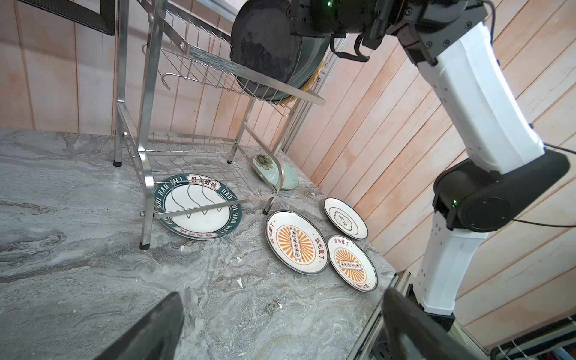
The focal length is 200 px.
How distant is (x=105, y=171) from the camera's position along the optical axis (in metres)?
0.45

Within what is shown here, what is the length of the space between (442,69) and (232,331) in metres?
0.47

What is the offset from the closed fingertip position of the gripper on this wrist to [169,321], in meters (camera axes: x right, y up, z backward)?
(-0.045, -0.001, 0.011)

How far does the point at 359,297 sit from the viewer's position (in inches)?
21.06

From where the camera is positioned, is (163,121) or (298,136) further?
(298,136)

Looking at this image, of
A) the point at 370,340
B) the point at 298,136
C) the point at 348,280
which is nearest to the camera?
the point at 370,340

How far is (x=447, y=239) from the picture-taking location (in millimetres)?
358

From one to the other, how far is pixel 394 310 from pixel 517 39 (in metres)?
0.87

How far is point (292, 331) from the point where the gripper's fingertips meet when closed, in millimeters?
358

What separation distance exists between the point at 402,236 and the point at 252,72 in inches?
30.40

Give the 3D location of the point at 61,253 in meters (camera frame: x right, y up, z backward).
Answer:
(-0.338, -0.097, -0.308)

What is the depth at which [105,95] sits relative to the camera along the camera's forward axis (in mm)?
503

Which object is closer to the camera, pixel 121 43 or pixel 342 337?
pixel 121 43

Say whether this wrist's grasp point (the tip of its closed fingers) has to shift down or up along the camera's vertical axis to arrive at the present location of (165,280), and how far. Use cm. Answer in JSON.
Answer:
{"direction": "down", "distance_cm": 10.1}

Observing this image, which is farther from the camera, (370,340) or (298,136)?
(298,136)

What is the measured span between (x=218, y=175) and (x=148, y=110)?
0.34 m

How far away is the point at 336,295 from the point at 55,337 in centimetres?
49.3

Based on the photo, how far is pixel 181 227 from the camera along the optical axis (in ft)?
1.39

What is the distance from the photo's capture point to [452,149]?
0.66m

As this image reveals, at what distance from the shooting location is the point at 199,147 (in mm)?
691

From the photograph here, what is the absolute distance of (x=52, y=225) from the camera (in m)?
0.33

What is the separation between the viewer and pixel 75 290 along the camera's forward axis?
0.28 m

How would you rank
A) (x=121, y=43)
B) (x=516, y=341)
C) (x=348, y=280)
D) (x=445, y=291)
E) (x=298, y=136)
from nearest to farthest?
(x=121, y=43)
(x=445, y=291)
(x=348, y=280)
(x=516, y=341)
(x=298, y=136)

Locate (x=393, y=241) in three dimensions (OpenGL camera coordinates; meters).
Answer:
(0.435, -0.204, -0.790)

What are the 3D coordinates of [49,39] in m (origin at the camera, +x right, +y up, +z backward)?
(-0.460, 0.271, -0.400)

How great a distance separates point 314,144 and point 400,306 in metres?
0.93

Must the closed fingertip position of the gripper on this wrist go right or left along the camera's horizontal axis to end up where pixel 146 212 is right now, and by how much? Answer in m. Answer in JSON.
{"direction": "left", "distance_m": 0.213}
